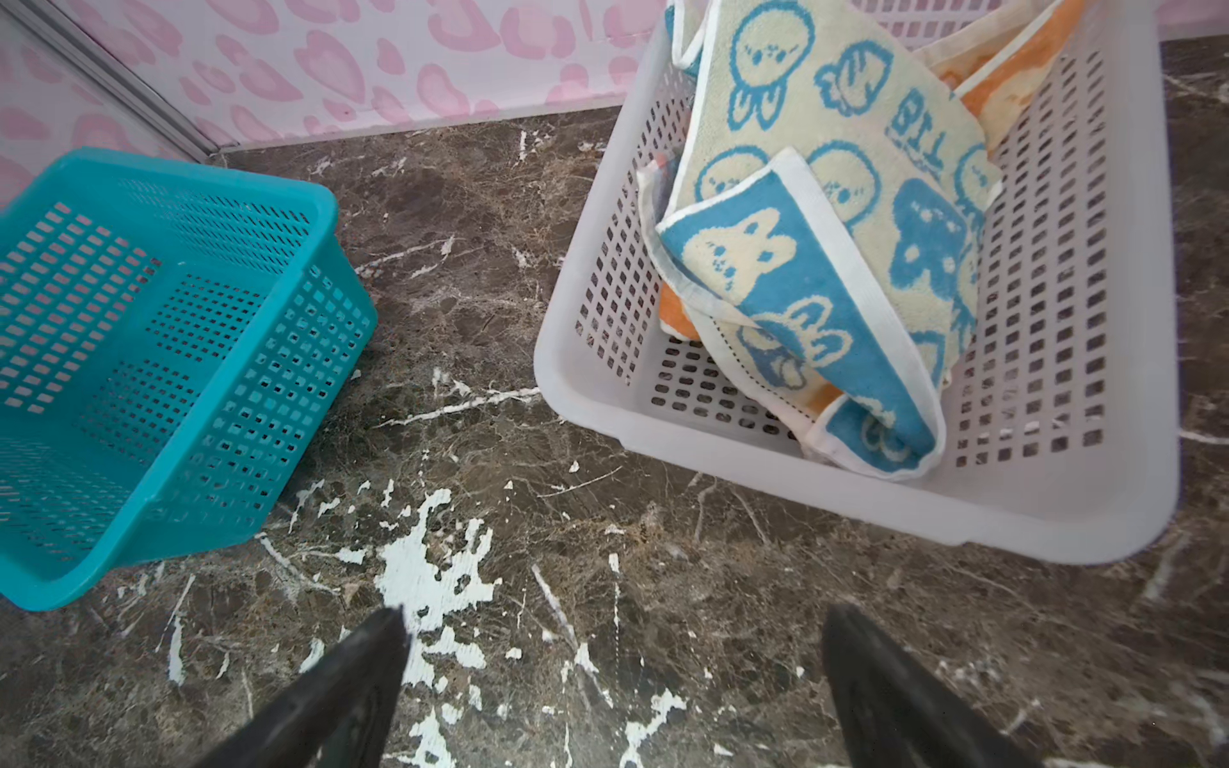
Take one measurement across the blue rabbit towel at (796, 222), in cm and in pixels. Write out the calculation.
True size ≈ 18.5 cm
Edges: (671, 194), (975, 264)
Apparent size = √((975 − 671)² + (264 − 194)²) = 312 px
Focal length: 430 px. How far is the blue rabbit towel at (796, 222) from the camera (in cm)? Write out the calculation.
Depth = focal length × true size / apparent size = 430 × 18.5 / 312 = 25.5 cm
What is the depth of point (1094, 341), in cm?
19.1
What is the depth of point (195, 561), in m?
0.366
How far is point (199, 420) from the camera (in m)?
0.237
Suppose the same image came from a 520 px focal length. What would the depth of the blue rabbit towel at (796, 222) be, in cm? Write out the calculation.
Depth = focal length × true size / apparent size = 520 × 18.5 / 312 = 30.8 cm
